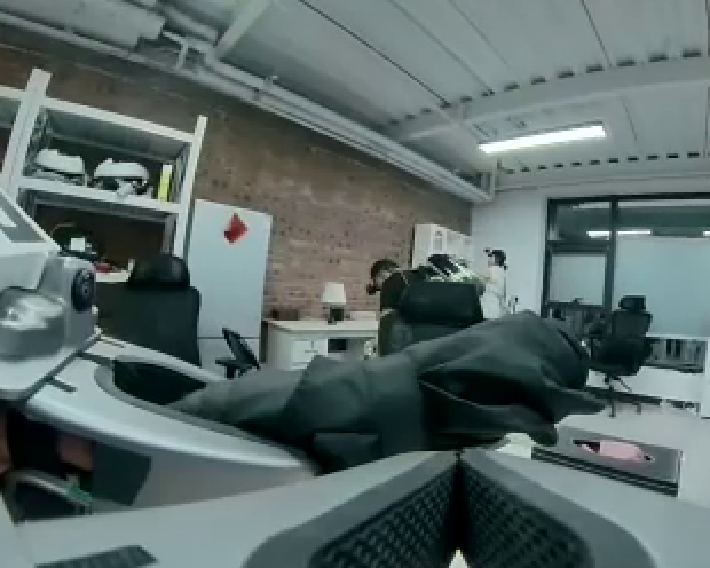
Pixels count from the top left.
<question>Report the depth value at pixel (669,493). Use a full sentence.</question>
<answer>The range from the camera to pixel (669,493) is 0.26 metres.</answer>
<question>Report the depth value at pixel (651,131). Use a full sentence.</question>
<answer>The range from the camera to pixel (651,131) is 2.43 metres.</answer>
<question>Report the depth value at pixel (601,227). Use a full sentence.</question>
<answer>The range from the camera to pixel (601,227) is 3.68 metres.</answer>
<question>Report the depth value at pixel (491,124). Use a full sentence.</question>
<answer>The range from the camera to pixel (491,124) is 3.29 metres.</answer>
